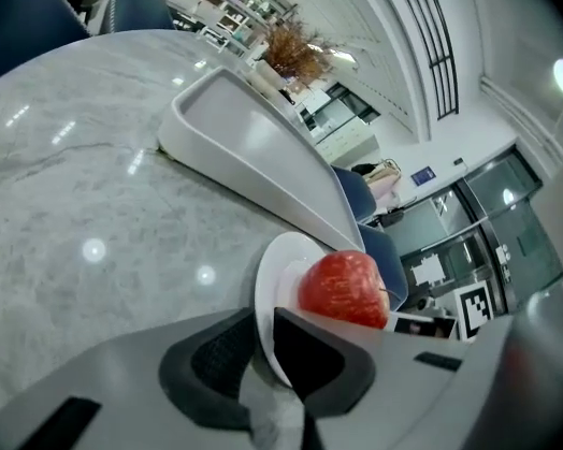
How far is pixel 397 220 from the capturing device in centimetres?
260.1

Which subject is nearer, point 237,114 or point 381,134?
point 237,114

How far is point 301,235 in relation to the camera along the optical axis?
0.180 meters

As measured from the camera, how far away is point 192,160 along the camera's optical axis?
0.108 meters

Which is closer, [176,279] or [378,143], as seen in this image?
[176,279]

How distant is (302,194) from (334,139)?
14.172 feet

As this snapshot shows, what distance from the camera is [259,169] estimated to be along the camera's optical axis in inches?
7.33

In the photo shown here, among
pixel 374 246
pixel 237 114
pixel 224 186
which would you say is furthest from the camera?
pixel 374 246

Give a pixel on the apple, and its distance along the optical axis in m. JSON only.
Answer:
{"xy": [344, 288], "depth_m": 0.108}

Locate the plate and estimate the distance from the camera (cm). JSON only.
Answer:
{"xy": [269, 292], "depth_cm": 11.5}

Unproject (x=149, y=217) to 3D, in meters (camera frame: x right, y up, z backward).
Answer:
(-0.079, 0.005, -0.080)

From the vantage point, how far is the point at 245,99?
0.817ft

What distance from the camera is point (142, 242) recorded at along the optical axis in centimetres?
7.1

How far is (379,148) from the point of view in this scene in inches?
134.84

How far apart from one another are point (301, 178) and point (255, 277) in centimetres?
20.1

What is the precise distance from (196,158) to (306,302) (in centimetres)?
14.1

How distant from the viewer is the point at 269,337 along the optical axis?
0.100 metres

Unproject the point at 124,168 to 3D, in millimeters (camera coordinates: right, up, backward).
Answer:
(-101, 39, -75)

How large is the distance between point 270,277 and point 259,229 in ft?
0.160
